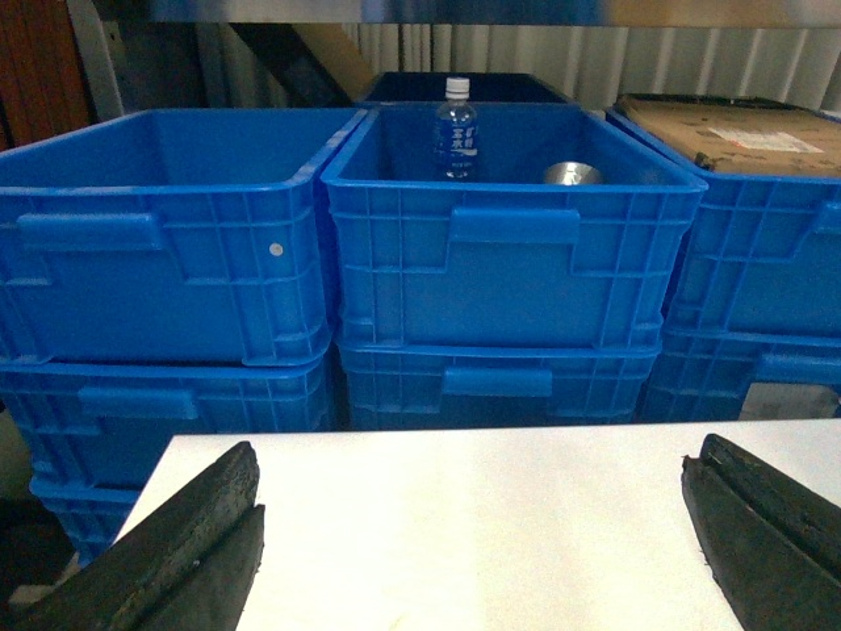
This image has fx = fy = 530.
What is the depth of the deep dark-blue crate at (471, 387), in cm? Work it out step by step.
Actual size ≈ 28.8 cm
Edges: (349, 385), (639, 390)
Size in the image = √((639 - 349)² + (390 - 385)²) = 290 px
Depth = focal length × actual size / size in the image = 530 × 28.8 / 290 = 52.6 cm
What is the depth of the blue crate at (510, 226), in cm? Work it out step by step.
Actual size ≈ 29.1 cm
Edges: (337, 226), (687, 226)
Size in the image = 687 - 337 = 350 px
Depth = focal length × actual size / size in the image = 530 × 29.1 / 350 = 44.1 cm
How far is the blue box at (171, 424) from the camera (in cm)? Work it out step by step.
Actual size ≈ 30.2 cm
Edges: (19, 426), (334, 422)
Size in the image = √((334 - 19)² + (426 - 422)²) = 315 px
Depth = focal length × actual size / size in the image = 530 × 30.2 / 315 = 50.8 cm
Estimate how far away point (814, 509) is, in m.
0.077
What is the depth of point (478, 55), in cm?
179.1
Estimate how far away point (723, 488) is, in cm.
9.3
